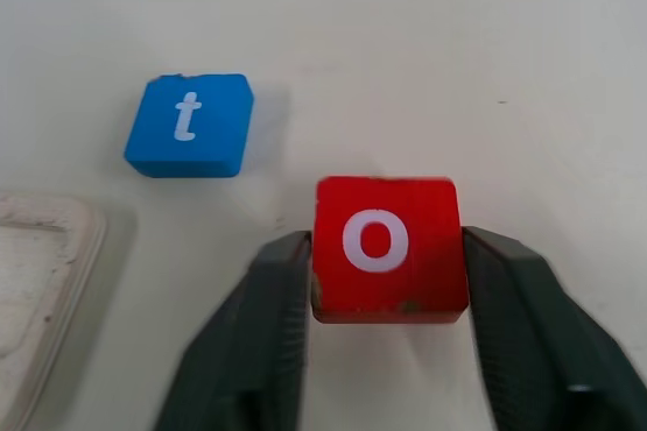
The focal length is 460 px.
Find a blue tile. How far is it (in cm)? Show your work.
Location: (189, 132)
Endpoints: (133, 125), (247, 125)
Size in pixels = 247 - 133 = 114 px
Actual size ≈ 3.3 cm
Distance = focal length · actual size / size in pixels = 460 · 3.3 / 114 = 13.3 cm
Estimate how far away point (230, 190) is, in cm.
13.5
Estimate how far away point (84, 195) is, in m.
0.136
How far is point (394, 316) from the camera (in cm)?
9.6
